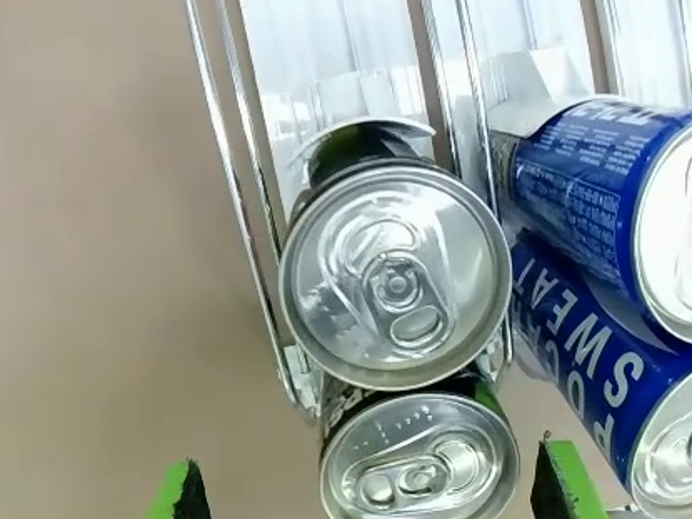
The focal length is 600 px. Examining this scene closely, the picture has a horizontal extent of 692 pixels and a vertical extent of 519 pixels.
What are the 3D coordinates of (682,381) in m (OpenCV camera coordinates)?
(0.079, 0.027, 0.124)

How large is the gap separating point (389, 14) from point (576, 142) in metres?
0.110

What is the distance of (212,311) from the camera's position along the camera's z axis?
0.266m

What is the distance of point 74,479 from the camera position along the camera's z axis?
11.40 inches

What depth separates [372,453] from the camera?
0.146m

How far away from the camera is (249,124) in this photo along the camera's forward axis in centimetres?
24.1

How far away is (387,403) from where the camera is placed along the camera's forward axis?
0.142 meters

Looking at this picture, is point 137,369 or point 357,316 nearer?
point 357,316

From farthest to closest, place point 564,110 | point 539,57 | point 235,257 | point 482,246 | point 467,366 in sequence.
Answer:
point 235,257, point 539,57, point 564,110, point 467,366, point 482,246

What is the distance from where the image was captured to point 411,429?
0.144 meters

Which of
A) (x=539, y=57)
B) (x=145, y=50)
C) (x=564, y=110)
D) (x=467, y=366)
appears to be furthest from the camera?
(x=145, y=50)

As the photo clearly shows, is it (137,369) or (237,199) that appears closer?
(237,199)

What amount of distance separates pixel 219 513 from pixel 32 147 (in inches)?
8.14

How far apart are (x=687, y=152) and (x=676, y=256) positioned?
22 mm

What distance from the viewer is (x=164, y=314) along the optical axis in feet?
0.872

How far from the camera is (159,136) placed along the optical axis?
24.4 cm

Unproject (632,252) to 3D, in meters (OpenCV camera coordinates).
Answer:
(0.059, -0.002, 0.116)

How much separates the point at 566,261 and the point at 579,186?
0.069 meters

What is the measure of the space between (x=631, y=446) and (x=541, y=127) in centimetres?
10.0

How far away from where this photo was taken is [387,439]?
145 millimetres

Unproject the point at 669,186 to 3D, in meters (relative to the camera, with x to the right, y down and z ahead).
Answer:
(0.068, -0.016, 0.114)

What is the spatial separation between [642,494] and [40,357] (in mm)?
265

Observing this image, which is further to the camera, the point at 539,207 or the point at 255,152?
the point at 255,152
